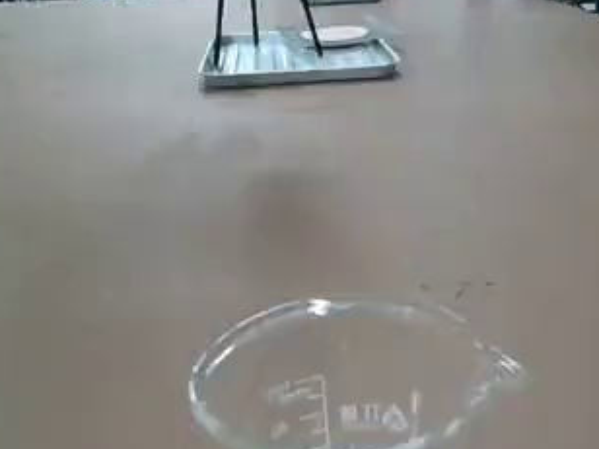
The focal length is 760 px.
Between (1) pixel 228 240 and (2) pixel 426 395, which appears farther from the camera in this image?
(1) pixel 228 240

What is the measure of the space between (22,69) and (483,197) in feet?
2.142

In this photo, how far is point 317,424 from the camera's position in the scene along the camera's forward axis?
238 millimetres

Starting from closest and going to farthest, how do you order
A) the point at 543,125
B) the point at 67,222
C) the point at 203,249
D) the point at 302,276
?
the point at 302,276 → the point at 203,249 → the point at 67,222 → the point at 543,125

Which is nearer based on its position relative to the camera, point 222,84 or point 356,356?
point 356,356

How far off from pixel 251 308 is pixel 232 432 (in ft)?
0.296

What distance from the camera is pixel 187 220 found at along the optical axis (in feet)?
1.376

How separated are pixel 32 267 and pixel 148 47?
0.656 m

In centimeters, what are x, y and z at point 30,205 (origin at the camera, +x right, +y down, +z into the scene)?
(-15.5, -1.1, 46.1)

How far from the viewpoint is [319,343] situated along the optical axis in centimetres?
28.6

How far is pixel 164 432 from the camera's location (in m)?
0.248

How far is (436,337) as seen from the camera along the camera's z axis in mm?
279

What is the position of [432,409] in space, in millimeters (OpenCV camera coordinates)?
(43, 60, 240)

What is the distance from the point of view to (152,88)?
750 millimetres

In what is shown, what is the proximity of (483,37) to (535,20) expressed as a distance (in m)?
0.156

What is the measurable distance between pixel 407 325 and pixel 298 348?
0.043 metres

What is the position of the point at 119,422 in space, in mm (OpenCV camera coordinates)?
(-58, 65, 256)

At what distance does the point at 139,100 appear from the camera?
70.8 cm

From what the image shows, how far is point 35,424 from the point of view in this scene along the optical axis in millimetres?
260

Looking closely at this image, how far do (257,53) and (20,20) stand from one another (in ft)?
2.209

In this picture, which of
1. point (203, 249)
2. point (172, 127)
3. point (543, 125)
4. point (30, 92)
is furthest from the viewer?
point (30, 92)

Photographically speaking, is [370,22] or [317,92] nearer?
[317,92]

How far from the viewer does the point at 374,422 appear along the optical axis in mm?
238
